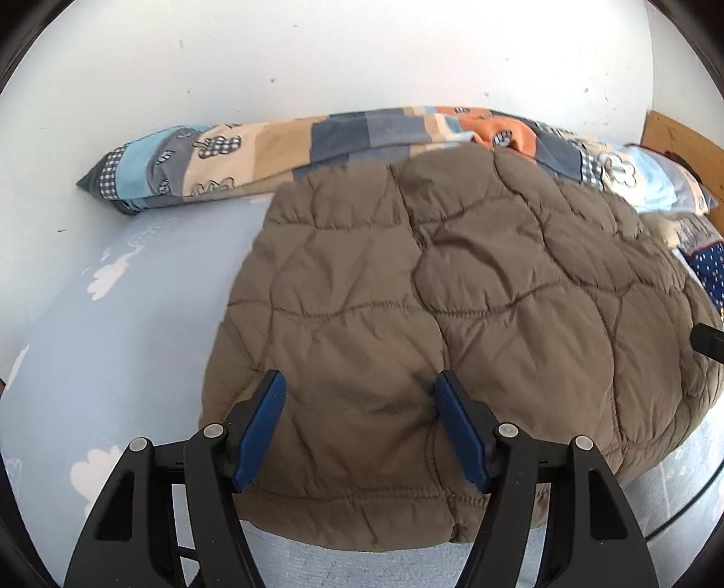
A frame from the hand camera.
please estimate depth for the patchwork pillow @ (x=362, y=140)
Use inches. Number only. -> 17.6
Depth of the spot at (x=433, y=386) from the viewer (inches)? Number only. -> 4.6
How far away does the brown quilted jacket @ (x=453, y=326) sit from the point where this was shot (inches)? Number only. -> 5.3
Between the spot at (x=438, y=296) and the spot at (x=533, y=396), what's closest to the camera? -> spot at (x=533, y=396)
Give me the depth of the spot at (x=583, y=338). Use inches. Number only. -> 4.2
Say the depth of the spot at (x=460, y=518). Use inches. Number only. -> 3.1
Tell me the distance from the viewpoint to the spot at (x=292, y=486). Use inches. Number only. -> 3.8
